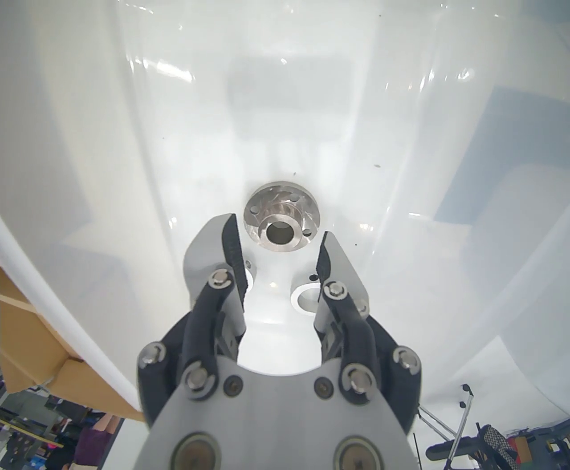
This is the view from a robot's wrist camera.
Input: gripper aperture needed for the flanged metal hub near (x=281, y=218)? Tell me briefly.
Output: The width across the flanged metal hub near (x=281, y=218) works out to 5.4 cm.
